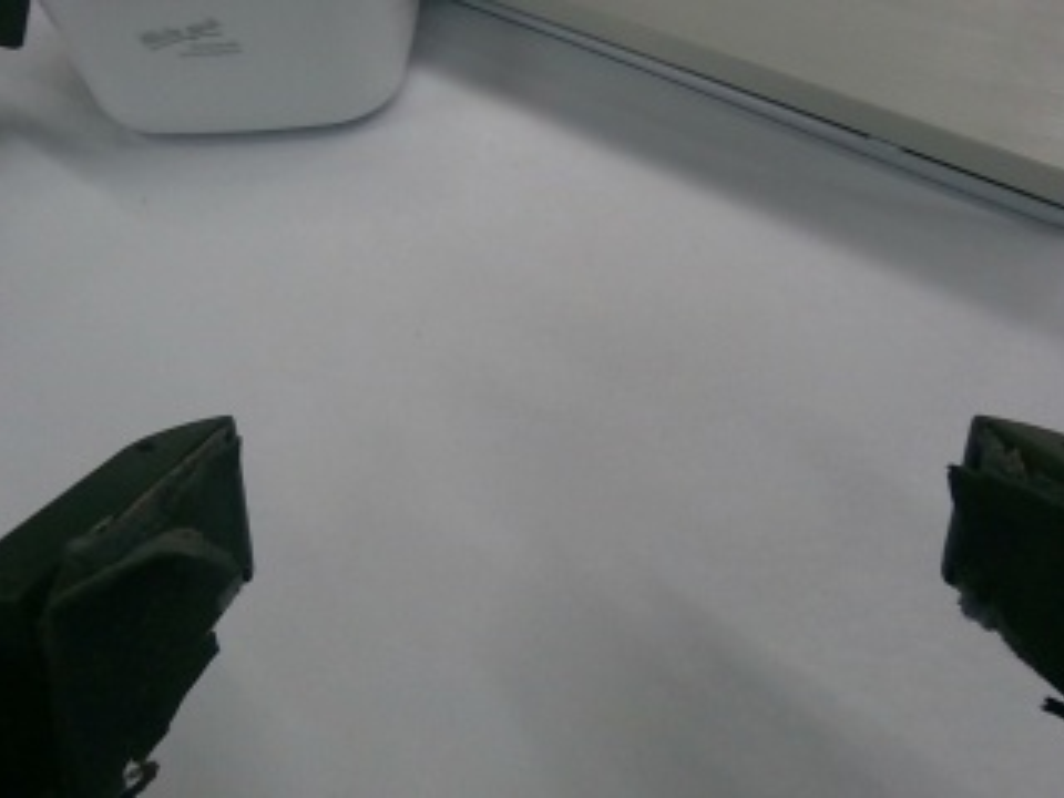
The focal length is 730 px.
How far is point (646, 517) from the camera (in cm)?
15.4
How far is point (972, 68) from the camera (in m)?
0.22
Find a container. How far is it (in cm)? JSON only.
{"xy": [234, 58], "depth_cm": 22.2}
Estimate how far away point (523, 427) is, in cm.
17.0
